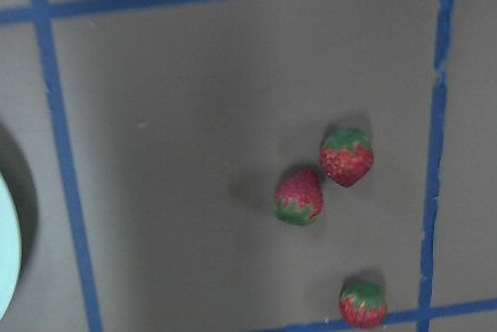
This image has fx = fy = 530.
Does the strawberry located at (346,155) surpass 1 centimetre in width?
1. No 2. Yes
2.
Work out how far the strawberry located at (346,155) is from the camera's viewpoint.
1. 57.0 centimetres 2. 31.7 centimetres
2.
